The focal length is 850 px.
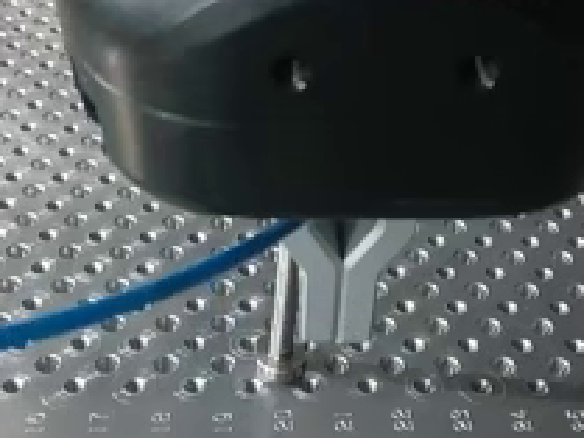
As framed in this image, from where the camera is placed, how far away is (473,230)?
1.193ft

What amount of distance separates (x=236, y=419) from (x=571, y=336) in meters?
0.132

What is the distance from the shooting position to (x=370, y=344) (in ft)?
1.005

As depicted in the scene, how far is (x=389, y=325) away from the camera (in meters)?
0.317

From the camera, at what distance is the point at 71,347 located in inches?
11.55

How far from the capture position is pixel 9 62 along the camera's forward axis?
1.473 feet

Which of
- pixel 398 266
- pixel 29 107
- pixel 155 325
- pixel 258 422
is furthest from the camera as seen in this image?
pixel 29 107

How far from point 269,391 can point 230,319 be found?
38mm

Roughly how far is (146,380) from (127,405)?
12 millimetres

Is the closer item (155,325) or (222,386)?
(222,386)

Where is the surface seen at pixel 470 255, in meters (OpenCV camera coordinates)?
(0.074, 0.015, 0.352)

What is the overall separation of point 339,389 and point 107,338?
84 millimetres

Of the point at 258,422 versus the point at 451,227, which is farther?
the point at 451,227

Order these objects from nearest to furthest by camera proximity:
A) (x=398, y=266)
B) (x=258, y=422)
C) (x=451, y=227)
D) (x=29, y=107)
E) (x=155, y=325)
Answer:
(x=258, y=422), (x=155, y=325), (x=398, y=266), (x=451, y=227), (x=29, y=107)

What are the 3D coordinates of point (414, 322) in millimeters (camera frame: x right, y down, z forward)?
(46, 39, 316)

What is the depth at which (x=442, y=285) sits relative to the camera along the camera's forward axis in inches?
13.14

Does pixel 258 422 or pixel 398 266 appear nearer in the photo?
pixel 258 422

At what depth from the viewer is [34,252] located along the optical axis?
332 millimetres

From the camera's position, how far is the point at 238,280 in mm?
328

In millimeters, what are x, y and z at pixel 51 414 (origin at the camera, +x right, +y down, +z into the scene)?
(-78, 63, 270)

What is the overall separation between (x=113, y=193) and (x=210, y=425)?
13.2 cm

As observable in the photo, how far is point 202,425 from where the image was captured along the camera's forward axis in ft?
0.890

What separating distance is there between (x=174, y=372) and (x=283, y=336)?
4.1cm
